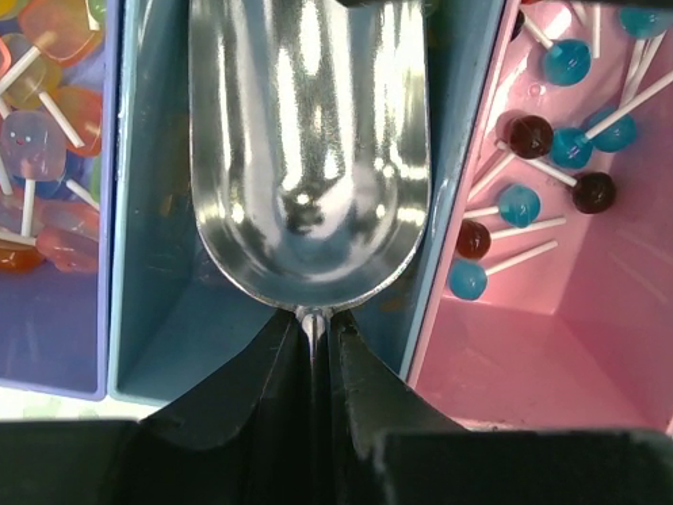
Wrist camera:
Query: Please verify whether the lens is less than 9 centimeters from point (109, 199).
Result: no
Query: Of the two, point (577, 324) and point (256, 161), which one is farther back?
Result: point (577, 324)
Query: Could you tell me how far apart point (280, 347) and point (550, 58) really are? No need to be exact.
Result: approx. 12 centimeters
